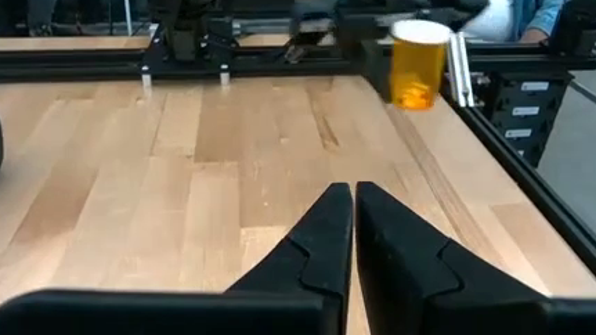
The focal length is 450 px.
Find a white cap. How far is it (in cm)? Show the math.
Pixel: (415, 31)
Opposite edges: (390, 31), (452, 31)
Apparent size = 452 - 390 = 62 px
Real size ~ 5.0 cm
Distance from the camera = focal length * real size / apparent size = 450 * 5.0 / 62 = 36.3 cm
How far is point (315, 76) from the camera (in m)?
0.66
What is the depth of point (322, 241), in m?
0.07
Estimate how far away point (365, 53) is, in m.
0.40
